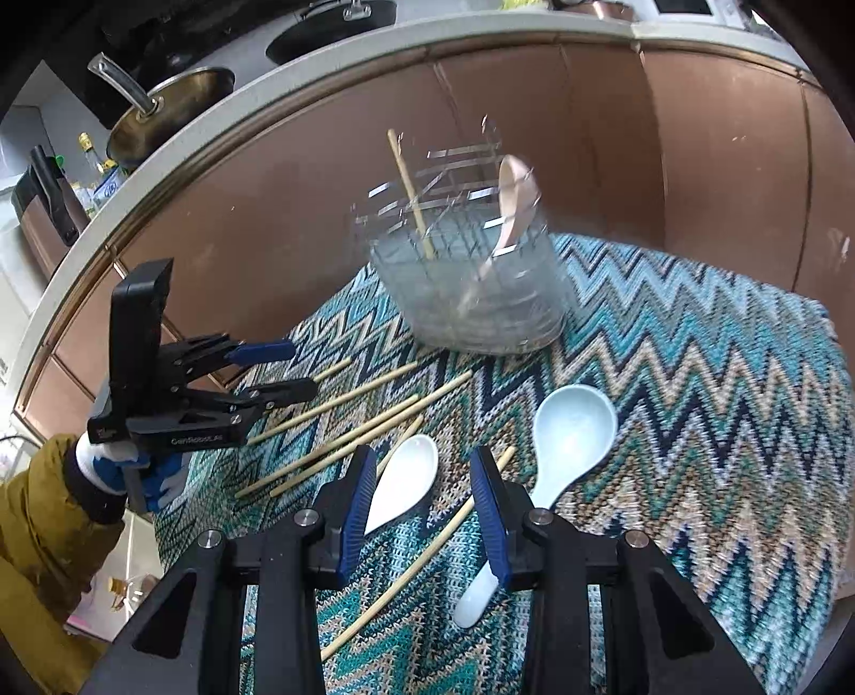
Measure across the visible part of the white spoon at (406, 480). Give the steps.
Physical size ≈ 6.2 cm
Edges: (386, 524), (428, 435)
Apparent size = √((428 − 386)² + (524 − 435)²) = 98 px
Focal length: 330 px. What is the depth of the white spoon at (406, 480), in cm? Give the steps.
Distance from the camera = focal length × physical size / apparent size = 330 × 6.2 / 98 = 20.9 cm
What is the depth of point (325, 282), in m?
0.49
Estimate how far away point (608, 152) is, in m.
0.52
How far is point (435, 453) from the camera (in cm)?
19.5
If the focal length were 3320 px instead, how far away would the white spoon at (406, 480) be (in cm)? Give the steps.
Distance from the camera = focal length × physical size / apparent size = 3320 × 6.2 / 98 = 210.0 cm
